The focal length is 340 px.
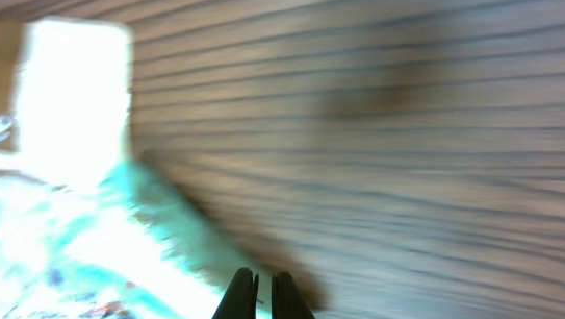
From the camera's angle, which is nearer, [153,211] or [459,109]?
[459,109]

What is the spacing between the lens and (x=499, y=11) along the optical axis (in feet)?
0.343

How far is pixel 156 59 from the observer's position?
0.473ft

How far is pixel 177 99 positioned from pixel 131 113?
0.027m

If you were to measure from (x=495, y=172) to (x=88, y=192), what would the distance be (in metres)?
0.181

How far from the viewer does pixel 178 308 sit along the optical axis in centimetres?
17.2

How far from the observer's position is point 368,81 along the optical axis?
12.2 cm

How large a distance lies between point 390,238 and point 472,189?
0.120 feet

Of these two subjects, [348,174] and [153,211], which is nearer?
[348,174]

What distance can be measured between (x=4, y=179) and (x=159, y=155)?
0.256 ft

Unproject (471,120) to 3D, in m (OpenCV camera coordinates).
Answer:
(0.065, -0.013, 0.117)

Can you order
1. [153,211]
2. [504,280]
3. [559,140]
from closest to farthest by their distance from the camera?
[559,140]
[504,280]
[153,211]

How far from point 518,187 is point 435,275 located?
0.156 ft

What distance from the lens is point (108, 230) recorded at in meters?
0.167

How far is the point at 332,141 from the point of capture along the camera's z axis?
5.26 inches

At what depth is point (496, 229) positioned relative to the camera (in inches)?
4.97

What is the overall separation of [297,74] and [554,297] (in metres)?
0.129

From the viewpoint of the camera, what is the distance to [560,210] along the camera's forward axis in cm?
11.8

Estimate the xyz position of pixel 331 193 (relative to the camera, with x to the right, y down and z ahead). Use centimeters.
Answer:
(2.0, 1.4, 14.1)

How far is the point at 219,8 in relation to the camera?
0.129m

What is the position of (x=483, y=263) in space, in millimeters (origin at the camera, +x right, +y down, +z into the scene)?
(78, 40, 132)

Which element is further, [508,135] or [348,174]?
[348,174]

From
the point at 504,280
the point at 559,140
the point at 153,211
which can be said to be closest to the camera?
the point at 559,140
